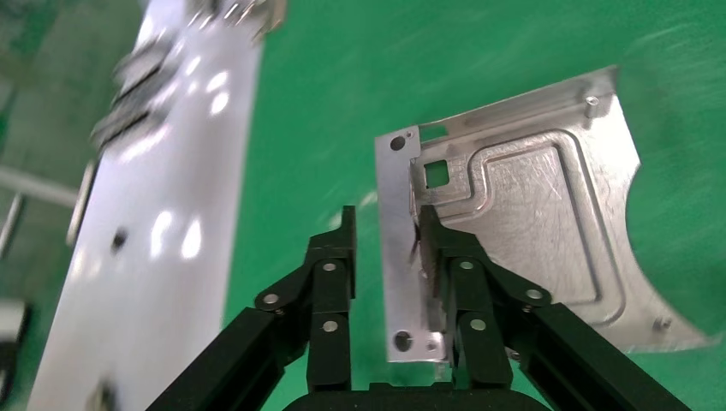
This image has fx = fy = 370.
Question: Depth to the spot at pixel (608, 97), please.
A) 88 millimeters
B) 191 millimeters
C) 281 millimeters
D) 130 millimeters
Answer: B

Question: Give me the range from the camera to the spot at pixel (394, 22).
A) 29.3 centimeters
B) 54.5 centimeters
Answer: A

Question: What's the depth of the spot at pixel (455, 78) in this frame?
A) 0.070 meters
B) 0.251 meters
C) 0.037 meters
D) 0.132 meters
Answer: B

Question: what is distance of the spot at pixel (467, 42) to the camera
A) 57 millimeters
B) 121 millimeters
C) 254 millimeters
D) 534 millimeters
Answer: C

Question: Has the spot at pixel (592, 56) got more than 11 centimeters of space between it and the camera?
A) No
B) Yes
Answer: B

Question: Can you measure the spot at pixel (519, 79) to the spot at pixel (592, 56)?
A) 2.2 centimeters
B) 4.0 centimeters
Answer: B

